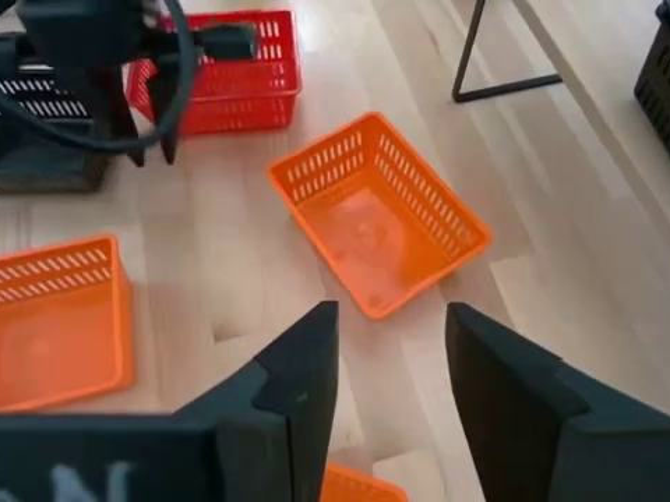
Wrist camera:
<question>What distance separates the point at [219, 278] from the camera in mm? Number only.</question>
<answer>389</answer>
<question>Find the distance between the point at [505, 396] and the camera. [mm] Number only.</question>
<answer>72</answer>
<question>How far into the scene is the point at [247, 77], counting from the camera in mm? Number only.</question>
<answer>478</answer>
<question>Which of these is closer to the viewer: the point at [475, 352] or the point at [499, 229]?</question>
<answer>point at [475, 352]</answer>
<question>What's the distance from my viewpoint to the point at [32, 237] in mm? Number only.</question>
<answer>409</answer>
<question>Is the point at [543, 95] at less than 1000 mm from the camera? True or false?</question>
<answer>True.</answer>
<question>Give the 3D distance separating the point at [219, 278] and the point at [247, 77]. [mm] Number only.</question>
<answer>224</answer>
